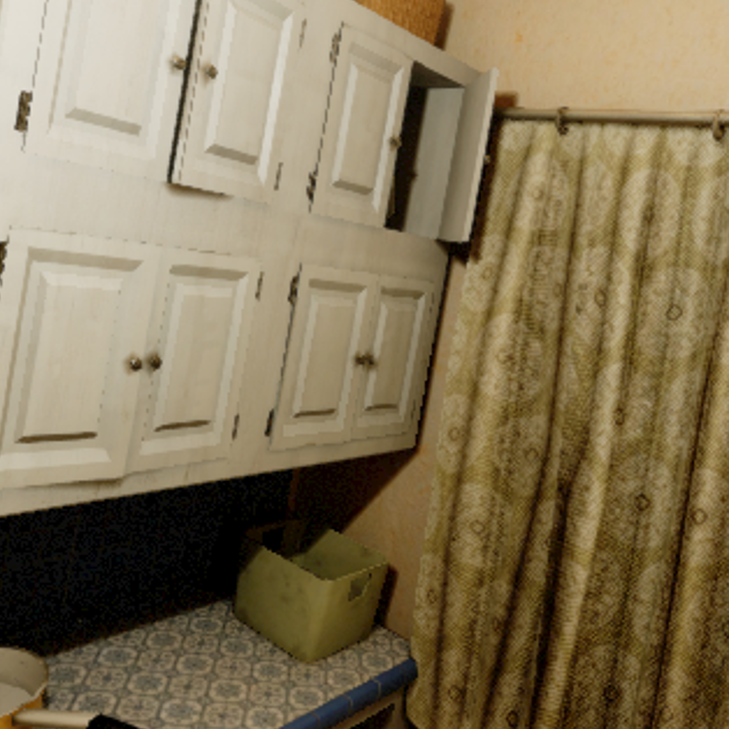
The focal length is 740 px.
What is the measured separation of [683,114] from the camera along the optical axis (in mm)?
1592

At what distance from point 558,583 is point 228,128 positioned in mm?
1284

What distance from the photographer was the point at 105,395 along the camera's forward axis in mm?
1421

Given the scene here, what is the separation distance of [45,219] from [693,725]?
5.52 feet

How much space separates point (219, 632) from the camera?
7.09 feet

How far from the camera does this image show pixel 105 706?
1.80 metres

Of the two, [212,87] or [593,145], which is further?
[593,145]

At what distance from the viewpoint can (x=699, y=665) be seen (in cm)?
167

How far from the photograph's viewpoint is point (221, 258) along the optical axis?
1536 mm

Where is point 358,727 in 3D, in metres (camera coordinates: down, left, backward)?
(1.01, 0.00, -2.25)

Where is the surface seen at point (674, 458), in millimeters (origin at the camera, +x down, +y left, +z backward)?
(211, -727, -1722)

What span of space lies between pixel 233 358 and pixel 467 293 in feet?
2.33

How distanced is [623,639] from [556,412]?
1.79ft

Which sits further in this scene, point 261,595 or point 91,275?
point 261,595

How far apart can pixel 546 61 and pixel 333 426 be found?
1.16m

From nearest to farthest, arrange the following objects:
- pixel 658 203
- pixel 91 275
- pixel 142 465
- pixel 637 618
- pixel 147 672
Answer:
pixel 91 275 → pixel 142 465 → pixel 658 203 → pixel 637 618 → pixel 147 672

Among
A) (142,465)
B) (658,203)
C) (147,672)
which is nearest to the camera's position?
(142,465)

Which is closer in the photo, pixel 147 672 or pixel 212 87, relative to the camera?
pixel 212 87

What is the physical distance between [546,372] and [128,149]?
116 cm

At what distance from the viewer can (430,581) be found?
2.12m

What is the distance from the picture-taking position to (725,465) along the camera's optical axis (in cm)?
161

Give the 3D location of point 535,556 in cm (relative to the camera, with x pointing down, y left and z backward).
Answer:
(48, -45, -195)

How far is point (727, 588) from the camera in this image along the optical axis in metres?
1.65
